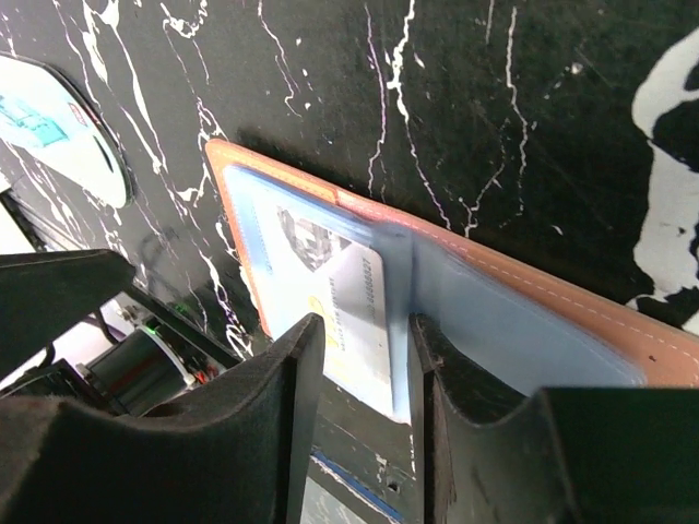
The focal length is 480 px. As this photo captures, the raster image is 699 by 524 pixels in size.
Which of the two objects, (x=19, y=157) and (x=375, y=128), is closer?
(x=375, y=128)

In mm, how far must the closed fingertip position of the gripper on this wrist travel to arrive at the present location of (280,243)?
39

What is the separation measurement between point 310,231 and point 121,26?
0.107 m

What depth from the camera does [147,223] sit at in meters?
0.280

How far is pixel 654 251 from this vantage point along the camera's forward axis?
8.6 centimetres

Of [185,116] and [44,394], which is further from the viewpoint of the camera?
[44,394]

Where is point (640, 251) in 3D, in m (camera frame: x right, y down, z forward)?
(0.057, -0.002, 0.088)

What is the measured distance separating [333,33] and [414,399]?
3.67 inches

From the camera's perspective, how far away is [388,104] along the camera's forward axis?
0.112 metres

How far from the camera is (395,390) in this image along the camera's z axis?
6.67 inches

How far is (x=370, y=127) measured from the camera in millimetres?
120

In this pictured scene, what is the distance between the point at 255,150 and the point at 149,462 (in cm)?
12.7

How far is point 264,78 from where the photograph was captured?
0.137 m

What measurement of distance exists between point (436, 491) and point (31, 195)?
51.4cm

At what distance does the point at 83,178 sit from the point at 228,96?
0.196 metres

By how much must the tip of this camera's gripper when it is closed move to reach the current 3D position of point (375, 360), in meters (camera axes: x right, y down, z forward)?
(0.005, 0.015, 0.015)

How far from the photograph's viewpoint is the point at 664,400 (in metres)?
0.032

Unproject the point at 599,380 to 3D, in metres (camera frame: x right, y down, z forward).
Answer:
(0.058, 0.027, 0.104)

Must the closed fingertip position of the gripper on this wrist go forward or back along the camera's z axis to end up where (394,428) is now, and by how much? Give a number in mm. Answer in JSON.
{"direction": "forward", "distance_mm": 65}

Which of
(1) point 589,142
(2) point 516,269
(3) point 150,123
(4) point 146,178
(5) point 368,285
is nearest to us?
(1) point 589,142

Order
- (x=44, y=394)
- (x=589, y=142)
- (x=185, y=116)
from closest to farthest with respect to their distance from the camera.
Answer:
(x=589, y=142) < (x=185, y=116) < (x=44, y=394)

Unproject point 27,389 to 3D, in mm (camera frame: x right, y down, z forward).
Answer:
(-206, 82, 318)

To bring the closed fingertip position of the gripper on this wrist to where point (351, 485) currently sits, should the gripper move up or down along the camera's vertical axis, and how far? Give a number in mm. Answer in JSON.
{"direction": "down", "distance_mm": 128}

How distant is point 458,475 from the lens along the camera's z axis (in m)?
0.060

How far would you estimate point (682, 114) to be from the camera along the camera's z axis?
7.1 centimetres

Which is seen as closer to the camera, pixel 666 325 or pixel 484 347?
pixel 666 325

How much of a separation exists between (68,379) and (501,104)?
0.351 metres
